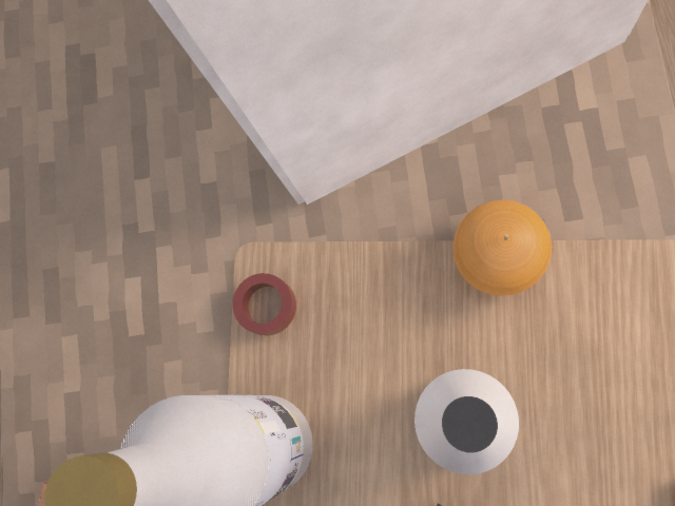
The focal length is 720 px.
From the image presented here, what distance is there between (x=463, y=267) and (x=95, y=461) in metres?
0.32

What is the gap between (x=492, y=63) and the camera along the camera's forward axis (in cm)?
50.8

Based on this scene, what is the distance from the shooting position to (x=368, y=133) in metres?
0.52

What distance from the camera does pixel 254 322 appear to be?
0.58 metres

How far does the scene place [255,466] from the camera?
0.39 m

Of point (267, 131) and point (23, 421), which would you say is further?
point (23, 421)

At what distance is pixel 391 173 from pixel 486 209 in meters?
0.10

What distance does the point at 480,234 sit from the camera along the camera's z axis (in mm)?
515

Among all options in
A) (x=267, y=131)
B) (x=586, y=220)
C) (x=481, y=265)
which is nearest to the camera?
(x=267, y=131)

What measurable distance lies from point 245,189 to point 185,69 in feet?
0.42

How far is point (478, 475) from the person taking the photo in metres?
0.54

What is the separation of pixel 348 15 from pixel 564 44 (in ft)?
0.79

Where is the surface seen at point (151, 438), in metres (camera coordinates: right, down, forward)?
(-0.089, 0.088, 0.346)

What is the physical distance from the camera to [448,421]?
39.6 cm

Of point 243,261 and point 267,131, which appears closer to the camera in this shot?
point 267,131

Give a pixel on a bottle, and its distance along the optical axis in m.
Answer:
(193,455), 0.348 m

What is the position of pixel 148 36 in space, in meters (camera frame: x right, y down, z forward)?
(-0.171, -0.196, 0.655)

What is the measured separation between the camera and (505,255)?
507 millimetres
